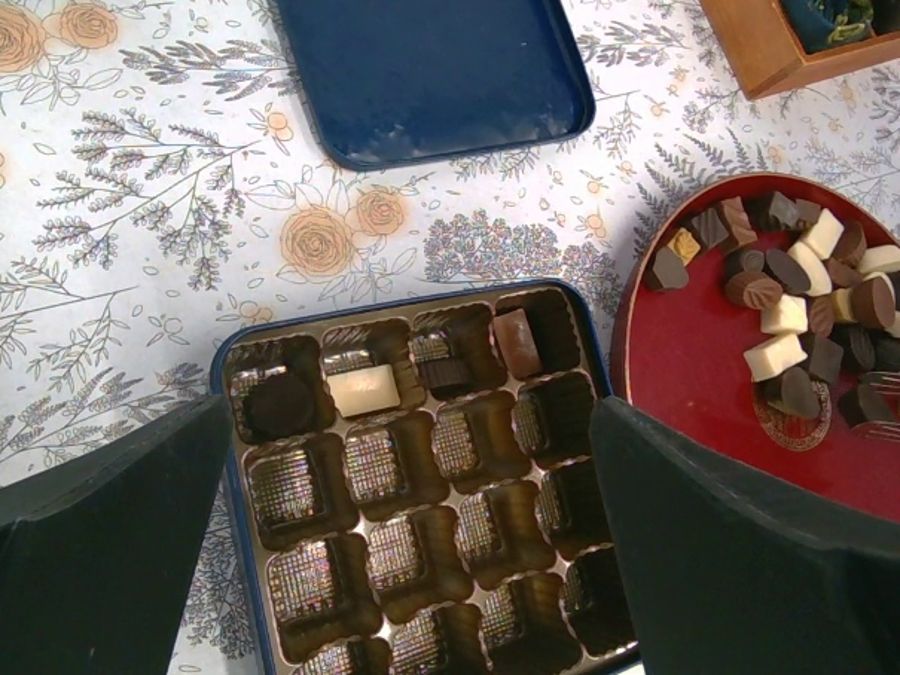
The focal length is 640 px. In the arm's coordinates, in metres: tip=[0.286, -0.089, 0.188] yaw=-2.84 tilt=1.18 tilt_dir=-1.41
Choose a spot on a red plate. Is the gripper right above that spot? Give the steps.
Red plate: pixel (686, 333)
Where the gripper would land: (299, 455)
Gap right in the image: about 0.242 m
Gap up in the image: about 0.083 m
Image right, in the arm's axes = (cos(yaw), sin(yaw)) = (cos(-2.84), sin(-2.84)) = (-0.955, -0.297)
Image up, in the arm's axes = (-sin(yaw), cos(yaw)) = (0.297, -0.955)
Move = gap right * image right + gap up * image up = 0.242 * (-0.955, -0.297) + 0.083 * (0.297, -0.955) = (-0.206, -0.151) m
New position = tip + move = (0.286, -0.089) + (-0.206, -0.151) = (0.080, -0.240) m
Distance to move = sqrt((-0.206)^2 + (-0.151)^2) = 0.255 m
Lined up (within 0.02 m)? 0.255 >= 0.02, so no
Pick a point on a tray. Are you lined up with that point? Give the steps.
Tray: pixel (432, 567)
Where the gripper would land: (299, 455)
Gap right in the image: about 0.067 m
Gap up in the image: about -0.051 m
Image right, in the arm's axes = (cos(yaw), sin(yaw)) = (cos(-2.84), sin(-2.84)) = (-0.955, -0.297)
Image up, in the arm's axes = (-sin(yaw), cos(yaw)) = (0.297, -0.955)
Move = gap right * image right + gap up * image up = 0.067 * (-0.955, -0.297) + (-0.051) * (0.297, -0.955) = (-0.079, 0.029) m
New position = tip + move = (0.286, -0.089) + (-0.079, 0.029) = (0.207, -0.060) m
Distance to move = sqrt((-0.079)^2 + 0.029^2) = 0.084 m
Lined up (within 0.02 m)? 0.084 >= 0.02, so no
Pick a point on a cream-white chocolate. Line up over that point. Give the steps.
Cream-white chocolate: pixel (772, 356)
Where the gripper would land: (299, 455)
Gap right in the image: about 0.297 m
Gap up in the image: about 0.070 m
Image right, in the arm's axes = (cos(yaw), sin(yaw)) = (cos(-2.84), sin(-2.84)) = (-0.955, -0.297)
Image up, in the arm's axes = (-sin(yaw), cos(yaw)) = (0.297, -0.955)
Move = gap right * image right + gap up * image up = 0.297 * (-0.955, -0.297) + 0.070 * (0.297, -0.955) = (-0.263, -0.155) m
New position = tip + move = (0.286, -0.089) + (-0.263, -0.155) = (0.023, -0.244) m
Distance to move = sqrt((-0.263)^2 + (-0.155)^2) = 0.305 m
Lined up already (within 0.02 m)? 0.305 >= 0.02, so no
